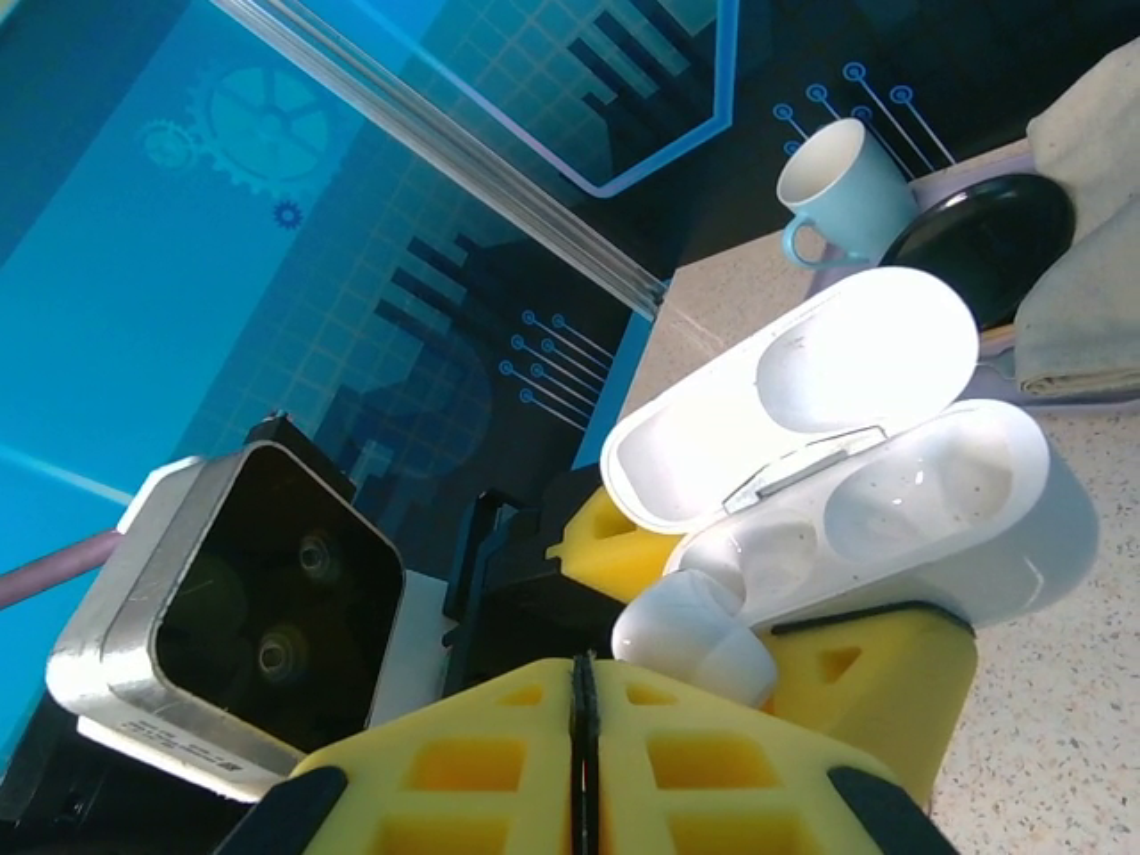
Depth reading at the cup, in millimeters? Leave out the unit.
544
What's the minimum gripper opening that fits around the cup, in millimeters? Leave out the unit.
105
